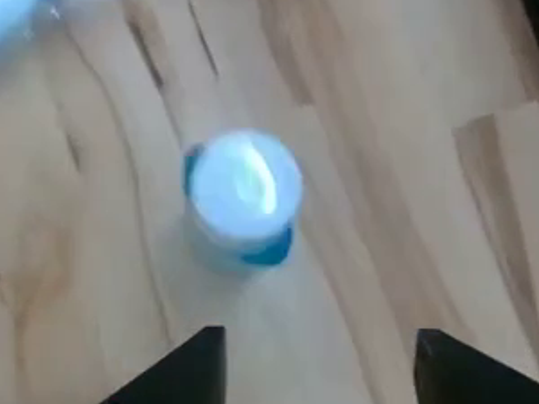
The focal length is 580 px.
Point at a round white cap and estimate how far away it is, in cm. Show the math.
Position in the image: (241, 194)
Edge pixels: (191, 186), (302, 186)
Size in the image = 302 - 191 = 111 px
Real size: about 2.2 cm
Distance = focal length * real size / size in the image = 580 * 2.2 / 111 = 11.5 cm
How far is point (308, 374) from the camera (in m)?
0.203
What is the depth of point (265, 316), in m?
0.202
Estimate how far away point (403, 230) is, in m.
0.212
